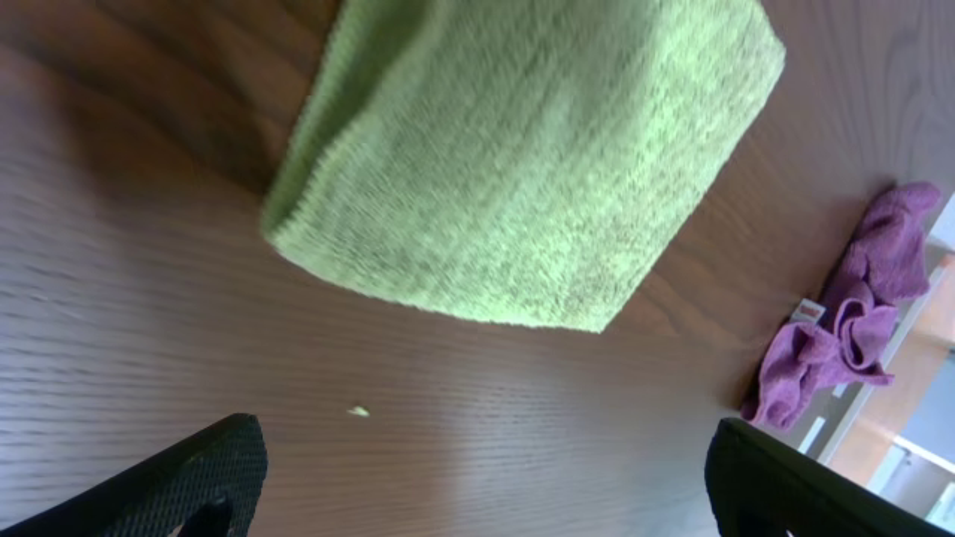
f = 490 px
Question: Distance the end effector must still advance to draw level with the green cloth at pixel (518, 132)? Give it in meters. Round it. Answer in JSON.
Answer: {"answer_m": 0.07}

Question: Right or left: which way to slide the gripper toward the green cloth? Answer in JSON.
Answer: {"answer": "right"}

Question: Determine the vertical component, in the gripper camera image, of the green cloth's offset from the gripper's pointing line. Give it in meters. Round it. Answer in JSON. Count up as positive.
Answer: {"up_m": 0.05}

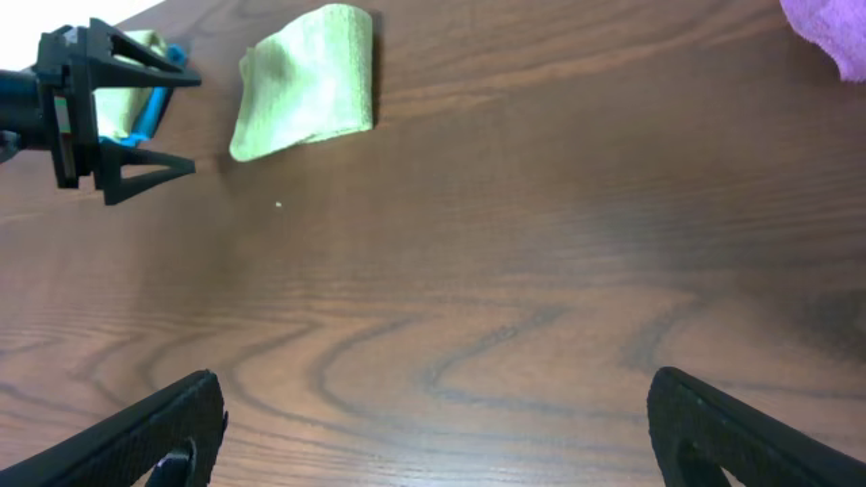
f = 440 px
Question: Distance the end effector must still advance to draw level with the purple cloth at pixel (826, 26)? Give it in meters. Round it. Answer in JSON.
Answer: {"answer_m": 0.23}

Question: Right or left: which way to slide the gripper toward the purple cloth at pixel (826, 26)? Answer in JSON.
Answer: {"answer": "right"}

Question: Determine the vertical component, in the gripper camera image, of the green cloth at pixel (307, 66)'s offset from the gripper's pointing line. Give it in meters. Round it. Answer in JSON. Positive means up.
Answer: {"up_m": 0.05}

